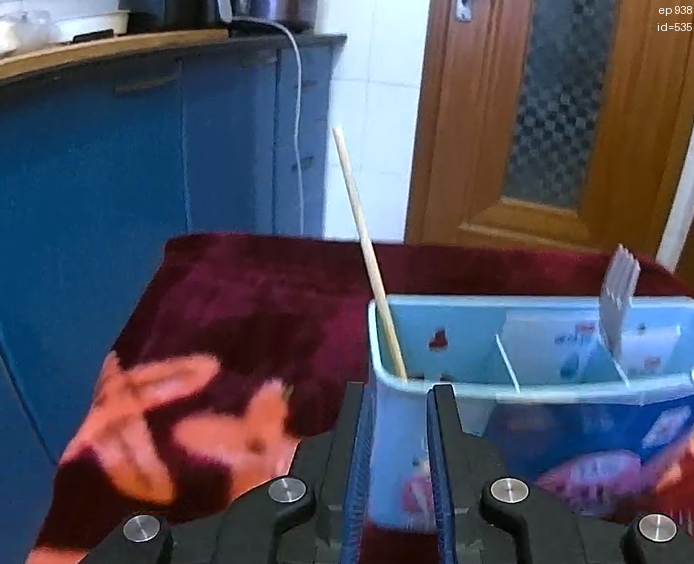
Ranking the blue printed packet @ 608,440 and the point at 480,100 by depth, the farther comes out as the point at 480,100.
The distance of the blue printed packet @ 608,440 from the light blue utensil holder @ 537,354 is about 68 millimetres.
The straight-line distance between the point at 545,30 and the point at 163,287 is 1280 millimetres.
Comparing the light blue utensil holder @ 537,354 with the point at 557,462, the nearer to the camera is the point at 557,462.
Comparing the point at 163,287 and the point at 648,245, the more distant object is the point at 648,245.
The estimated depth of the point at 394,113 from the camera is 1452 millimetres.
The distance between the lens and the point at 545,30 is 1166 millimetres.
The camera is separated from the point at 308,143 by 1404 millimetres.
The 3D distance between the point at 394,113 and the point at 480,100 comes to 277 millimetres.
